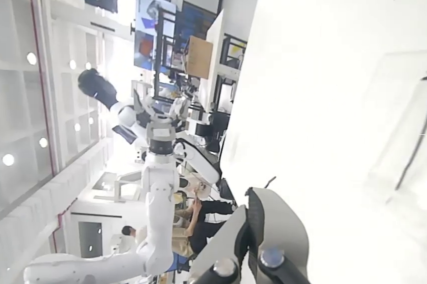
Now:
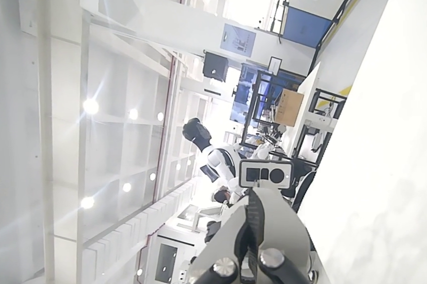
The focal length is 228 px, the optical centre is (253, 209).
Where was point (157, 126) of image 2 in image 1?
[31, 72]
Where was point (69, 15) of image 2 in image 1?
out of view
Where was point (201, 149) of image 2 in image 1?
[108, 107]
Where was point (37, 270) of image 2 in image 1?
out of view
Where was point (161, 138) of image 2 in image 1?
[42, 90]
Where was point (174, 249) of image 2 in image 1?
[98, 225]
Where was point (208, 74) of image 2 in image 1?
[91, 0]
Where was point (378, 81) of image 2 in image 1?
[260, 55]
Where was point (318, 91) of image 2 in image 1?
[228, 37]
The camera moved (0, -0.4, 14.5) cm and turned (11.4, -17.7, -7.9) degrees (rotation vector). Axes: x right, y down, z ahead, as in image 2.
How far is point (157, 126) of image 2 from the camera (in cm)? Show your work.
In image 1: (31, 72)
Lens distortion: too large to triangulate
Estimated depth ≈ 518.6 cm
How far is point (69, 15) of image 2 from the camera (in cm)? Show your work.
In image 1: out of view, so can't triangulate
Estimated depth ≈ 258.7 cm
